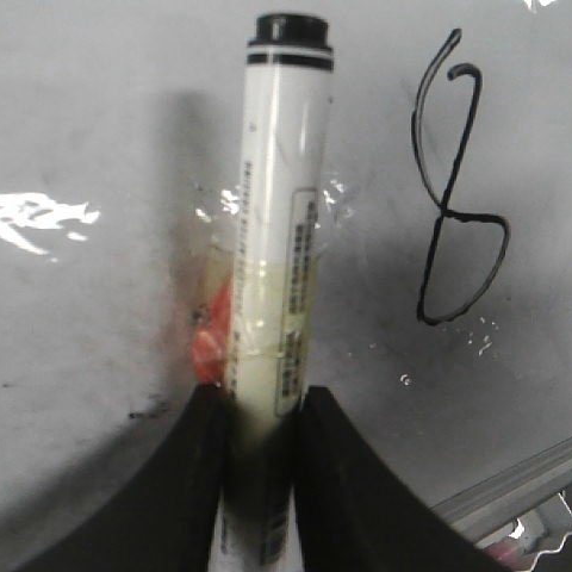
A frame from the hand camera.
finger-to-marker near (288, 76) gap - 7 centimeters
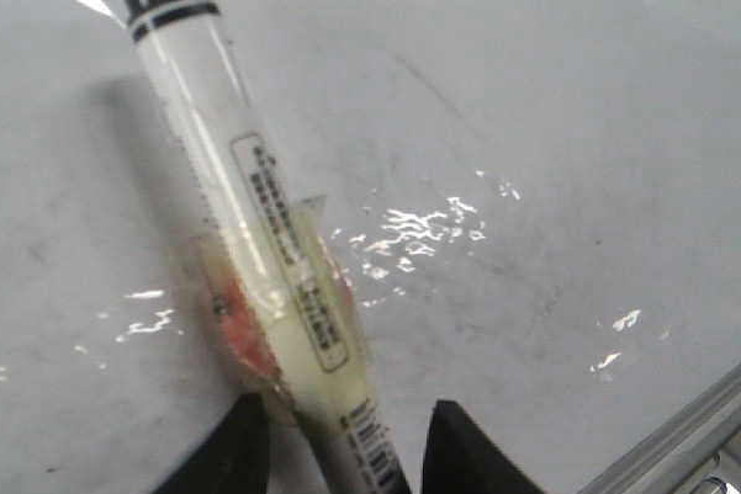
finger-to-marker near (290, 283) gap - 3 centimeters
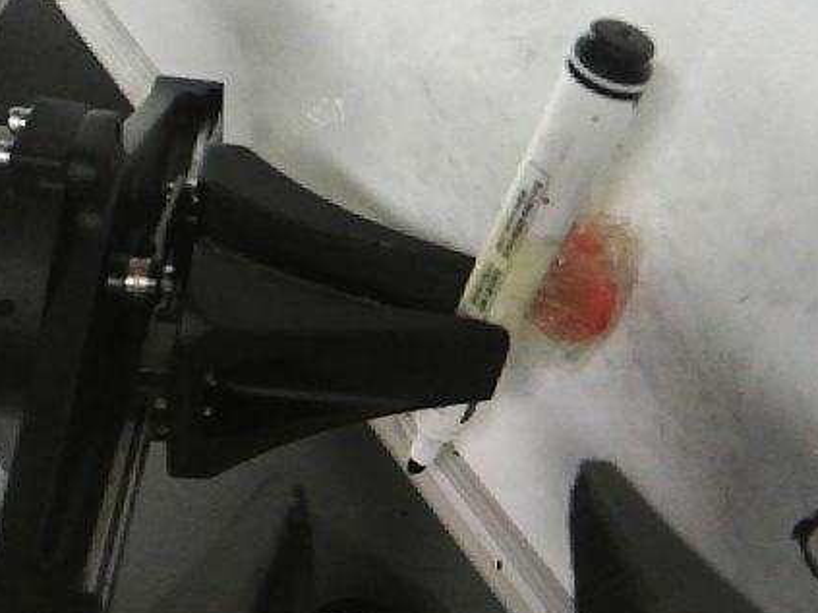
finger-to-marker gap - 10 centimeters
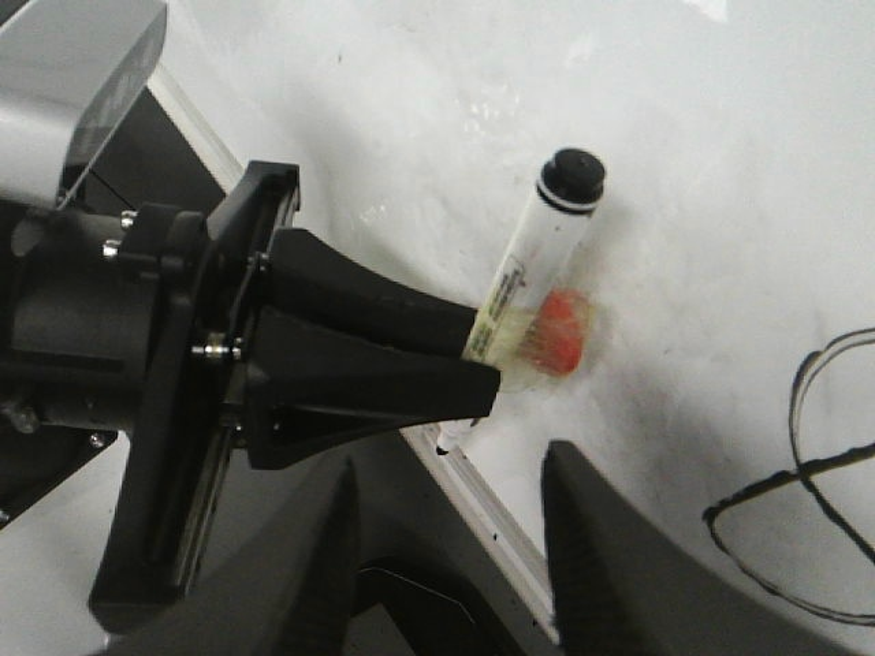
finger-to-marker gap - 8 centimeters
